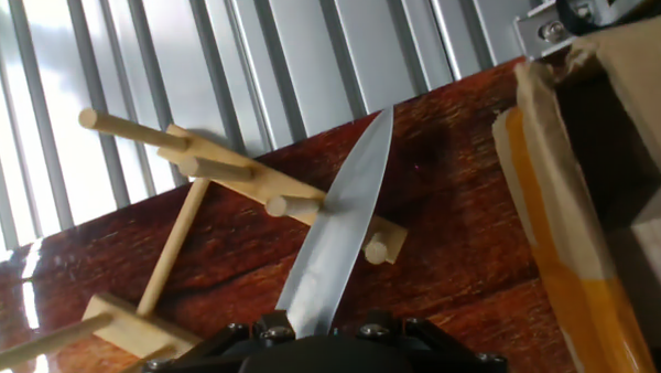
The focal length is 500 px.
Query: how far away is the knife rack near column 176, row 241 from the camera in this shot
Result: Around 30 cm.
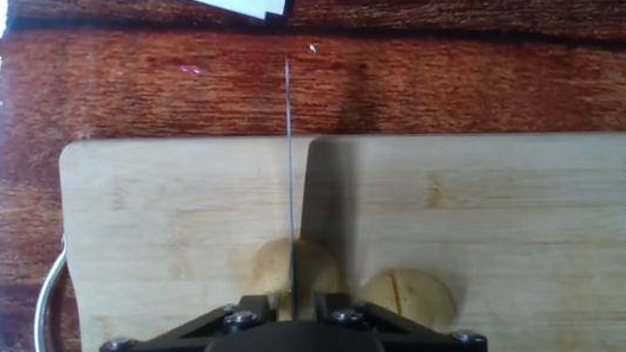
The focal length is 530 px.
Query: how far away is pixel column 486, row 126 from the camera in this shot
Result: Around 30 cm.
